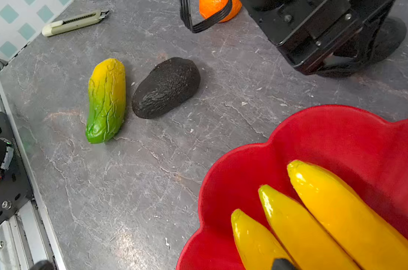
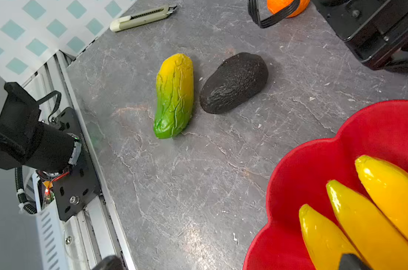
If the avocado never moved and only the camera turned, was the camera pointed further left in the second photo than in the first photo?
yes

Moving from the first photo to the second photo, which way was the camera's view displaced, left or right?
left

